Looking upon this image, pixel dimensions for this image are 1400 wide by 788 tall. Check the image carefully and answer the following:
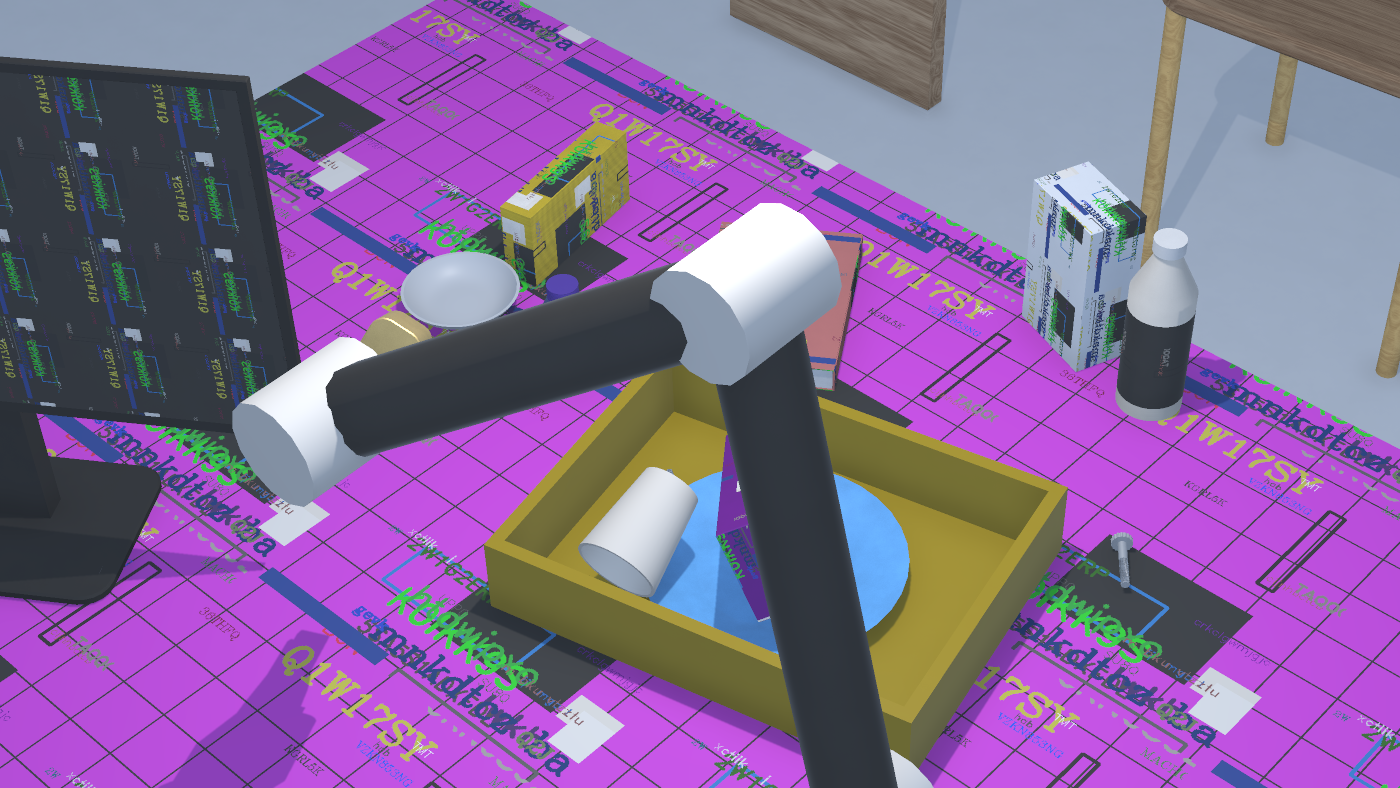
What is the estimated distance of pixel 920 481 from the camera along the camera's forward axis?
2081mm

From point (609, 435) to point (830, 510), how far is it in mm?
574

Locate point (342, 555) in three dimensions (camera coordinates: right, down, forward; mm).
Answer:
(-315, 143, 2072)

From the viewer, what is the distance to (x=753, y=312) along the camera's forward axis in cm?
142.5

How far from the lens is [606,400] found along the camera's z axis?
2.217 m

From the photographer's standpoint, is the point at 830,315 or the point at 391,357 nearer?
the point at 391,357

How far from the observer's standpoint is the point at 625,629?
1940 millimetres

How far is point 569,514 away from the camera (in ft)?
6.797

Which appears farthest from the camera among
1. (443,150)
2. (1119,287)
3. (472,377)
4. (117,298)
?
(443,150)

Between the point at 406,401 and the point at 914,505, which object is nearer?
the point at 406,401

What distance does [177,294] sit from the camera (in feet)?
6.163

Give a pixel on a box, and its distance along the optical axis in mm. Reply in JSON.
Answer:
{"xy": [1081, 263], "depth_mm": 2153}

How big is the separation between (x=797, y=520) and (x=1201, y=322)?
185.4 cm

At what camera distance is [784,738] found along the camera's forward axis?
1.906 metres

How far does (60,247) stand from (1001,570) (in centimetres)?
80.4

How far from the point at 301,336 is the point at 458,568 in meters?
0.365

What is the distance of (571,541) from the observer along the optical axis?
207.4cm

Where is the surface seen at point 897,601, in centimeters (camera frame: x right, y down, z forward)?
(16.9, 17.8, 201.1)
